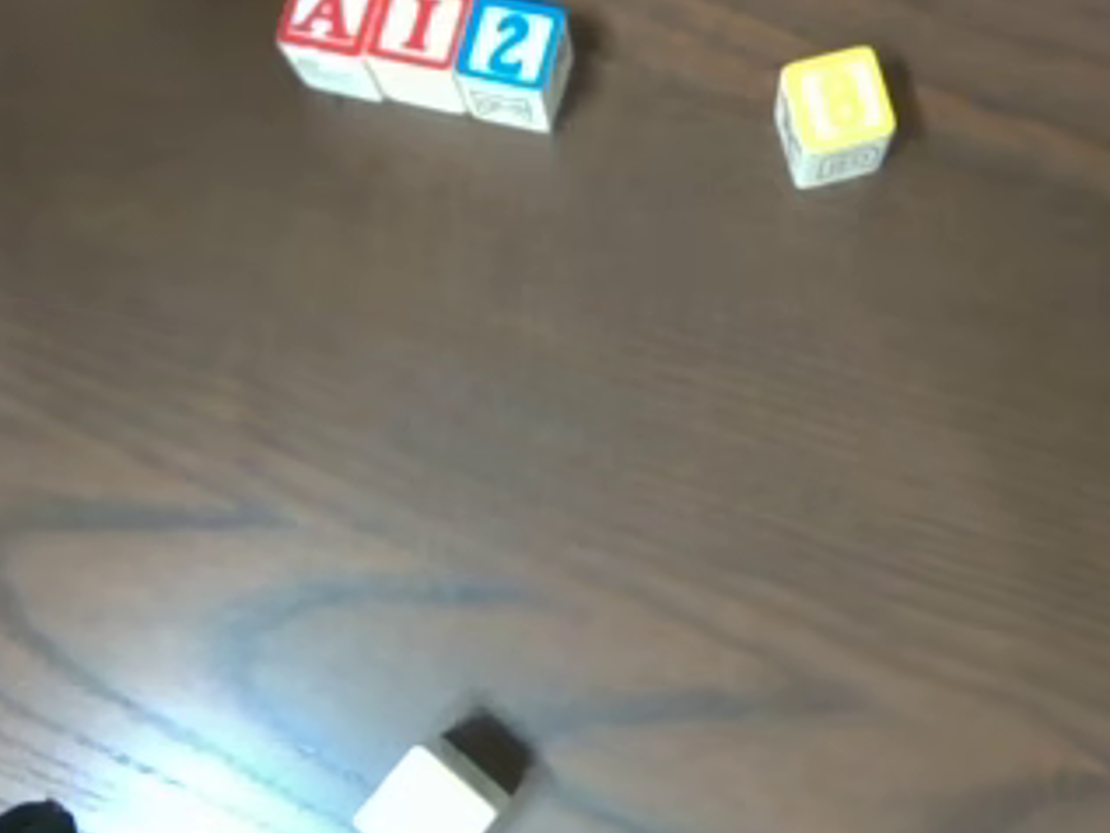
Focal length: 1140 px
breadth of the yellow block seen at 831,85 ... 2.9cm
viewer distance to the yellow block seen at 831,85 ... 35.3cm
